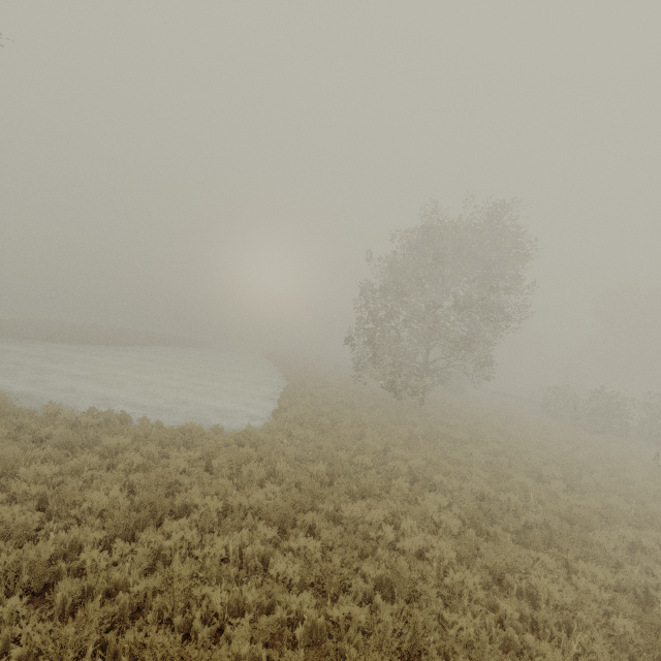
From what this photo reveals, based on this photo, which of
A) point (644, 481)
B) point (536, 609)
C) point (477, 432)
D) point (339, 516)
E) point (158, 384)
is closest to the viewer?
point (536, 609)

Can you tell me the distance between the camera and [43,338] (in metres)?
30.1

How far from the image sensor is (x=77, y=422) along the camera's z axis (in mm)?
11195

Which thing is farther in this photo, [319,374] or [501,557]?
[319,374]

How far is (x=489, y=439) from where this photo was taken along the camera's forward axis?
54.6 ft

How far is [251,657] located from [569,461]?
16.0 meters

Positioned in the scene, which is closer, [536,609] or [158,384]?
[536,609]

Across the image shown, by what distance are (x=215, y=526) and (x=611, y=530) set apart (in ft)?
35.4

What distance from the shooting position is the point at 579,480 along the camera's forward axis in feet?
42.5

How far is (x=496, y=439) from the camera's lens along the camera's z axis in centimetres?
1752

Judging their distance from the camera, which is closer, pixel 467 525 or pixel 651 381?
pixel 467 525

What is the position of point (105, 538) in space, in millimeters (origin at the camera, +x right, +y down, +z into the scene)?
(-4054, 3756, 5965)

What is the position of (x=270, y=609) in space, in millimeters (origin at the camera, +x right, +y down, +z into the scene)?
(-919, 4250, 5027)

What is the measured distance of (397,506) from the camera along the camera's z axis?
833cm

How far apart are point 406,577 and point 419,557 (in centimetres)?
161

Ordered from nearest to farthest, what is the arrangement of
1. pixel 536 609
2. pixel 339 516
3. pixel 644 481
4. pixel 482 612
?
pixel 482 612 → pixel 536 609 → pixel 339 516 → pixel 644 481

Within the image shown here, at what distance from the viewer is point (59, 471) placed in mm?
7582

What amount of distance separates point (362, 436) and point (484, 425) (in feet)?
34.4

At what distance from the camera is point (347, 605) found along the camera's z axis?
4754 millimetres

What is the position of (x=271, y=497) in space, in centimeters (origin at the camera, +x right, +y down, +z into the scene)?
(-145, 408, 809)
